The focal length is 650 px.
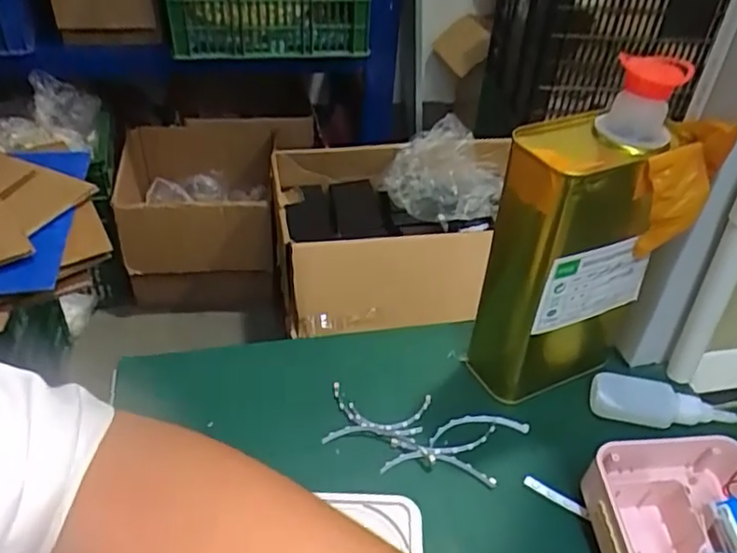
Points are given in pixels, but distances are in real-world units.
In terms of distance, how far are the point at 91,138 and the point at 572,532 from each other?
1454mm

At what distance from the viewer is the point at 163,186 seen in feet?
5.006

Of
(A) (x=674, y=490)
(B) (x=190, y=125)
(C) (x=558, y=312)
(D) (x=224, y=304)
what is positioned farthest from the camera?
(B) (x=190, y=125)

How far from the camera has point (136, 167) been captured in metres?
1.601

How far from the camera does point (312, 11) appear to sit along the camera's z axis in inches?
51.15

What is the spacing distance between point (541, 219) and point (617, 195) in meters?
0.046

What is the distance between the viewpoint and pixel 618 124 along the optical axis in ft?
1.327

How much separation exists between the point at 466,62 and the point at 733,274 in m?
1.554

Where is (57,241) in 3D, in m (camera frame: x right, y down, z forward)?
(-0.492, -0.054, 1.037)

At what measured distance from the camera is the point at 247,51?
1.382 m

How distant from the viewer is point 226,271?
1.530 meters

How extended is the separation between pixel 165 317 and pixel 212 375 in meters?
1.102

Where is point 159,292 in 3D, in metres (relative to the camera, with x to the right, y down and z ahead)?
(-0.495, 0.039, 1.549)

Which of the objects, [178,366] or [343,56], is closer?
[178,366]

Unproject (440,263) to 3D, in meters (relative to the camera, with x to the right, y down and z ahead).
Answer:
(0.146, -0.026, 1.309)

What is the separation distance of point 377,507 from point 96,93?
139.9 centimetres

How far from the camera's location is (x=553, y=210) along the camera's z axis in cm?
39.1

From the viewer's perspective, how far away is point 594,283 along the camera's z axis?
0.439 meters

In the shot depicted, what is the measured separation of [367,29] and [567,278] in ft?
3.218

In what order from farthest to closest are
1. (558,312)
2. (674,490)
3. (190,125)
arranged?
1. (190,125)
2. (558,312)
3. (674,490)

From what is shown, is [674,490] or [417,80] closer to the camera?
[674,490]

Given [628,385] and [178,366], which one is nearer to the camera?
[628,385]

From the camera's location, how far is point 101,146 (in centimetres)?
157.7
